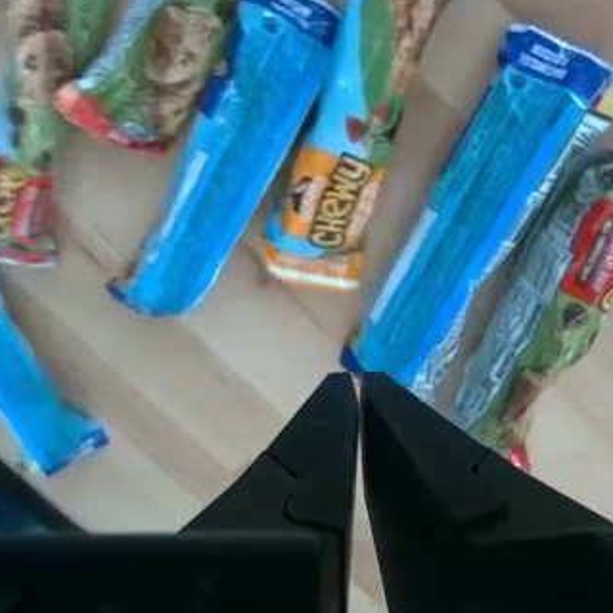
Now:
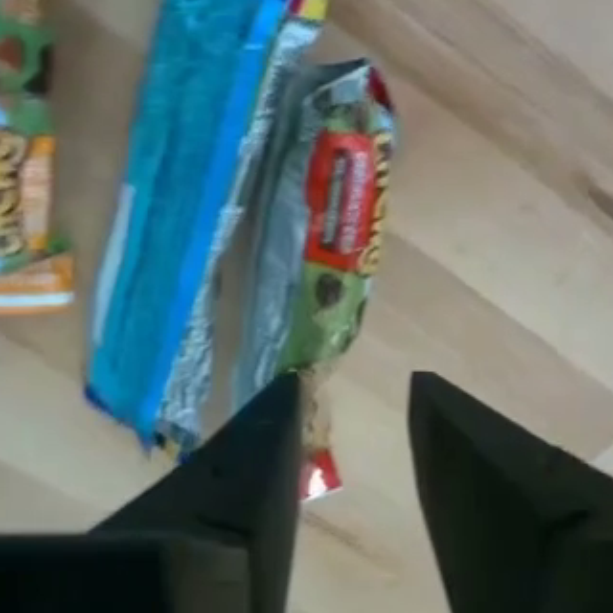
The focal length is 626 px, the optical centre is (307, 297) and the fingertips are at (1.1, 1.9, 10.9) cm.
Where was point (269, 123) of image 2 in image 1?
[551, 185]
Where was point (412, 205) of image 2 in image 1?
out of view
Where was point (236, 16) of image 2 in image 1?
[549, 104]
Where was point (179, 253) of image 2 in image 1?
[460, 268]
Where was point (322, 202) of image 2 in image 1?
[586, 250]
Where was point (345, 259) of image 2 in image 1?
[593, 295]
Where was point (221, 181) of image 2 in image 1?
[507, 220]
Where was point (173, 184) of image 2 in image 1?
[469, 217]
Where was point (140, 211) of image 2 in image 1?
[437, 232]
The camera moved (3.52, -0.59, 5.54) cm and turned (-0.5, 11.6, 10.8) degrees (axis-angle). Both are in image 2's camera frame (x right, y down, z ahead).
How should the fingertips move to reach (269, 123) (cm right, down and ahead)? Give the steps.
Match in image 1: (551, 185)
Lens distortion: small
With the camera's turn undone = (551, 185) rotated by (0.5, -11.6, -10.8) degrees = (391, 155)
Disparity in x = 391 − 269 = 122 px
Pixels from centre = 391 − 307 = 84 px
Depth = (focal length × move right − pixels from centre × move ahead) / disparity = (626 × 3.52 − 84 × 5.54) / 122 = (2203.52 − 465.36) / 122 = 1738.16 / 122 = 14.2 cm
Right of the camera = (x − centre x) × depth / focal length = (269 − 307) × 14.2 / 626 = -0.9 cm
Down from the camera = (y − centre y) × depth / focal length = (123 − 297) × 14.2 / 626 = -3.9 cm
Offset = (right, down, depth) − fingertips = (-0.9, -3.9, 14.2) − (1.1, 1.9, 10.9) = (-2.0, -5.8, 3.3) cm
Between the fingers? no
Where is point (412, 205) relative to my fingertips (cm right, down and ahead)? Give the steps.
Match in image 1: out of view, so can't triangulate
Estimated depth ≈ 16.4 cm
Right of the camera = (x − centre x) × depth / focal length = (412 − 307) × 16.4 / 626 = 2.8 cm
Down from the camera = (y − centre y) × depth / focal length = (205 − 297) × 16.4 / 626 = -2.4 cm
Offset = (right, down, depth) − fingertips = (2.8, -2.4, 16.4) − (1.1, 1.9, 10.9) = (1.7, -4.3, 5.5) cm
Between the fingers? no
